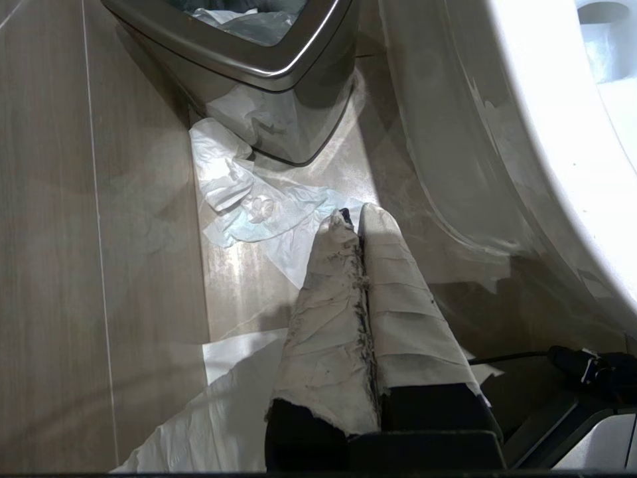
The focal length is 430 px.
### How far is the spot at x=359, y=133 from me, looking through this camera (cm)? Roughly is fine.
68 centimetres

### Depth of the spot at x=231, y=83 from the viewer (cm)? Roughly is fine.
41 centimetres

### please estimate depth for the spot at x=71, y=287
[cm] Roughly is fine.
34 centimetres

### Tell me how far it is between the spot at x=231, y=83 and the spot at x=290, y=246. [cm] Roughly is fine.
29 centimetres

### How far away does the spot at x=182, y=56 sit from the point where this was shot (cm)? Roughly is fine.
40 centimetres

### What's the z-distance of the spot at x=401, y=36 from the camera (cm)? Roughly is fine.
65 centimetres

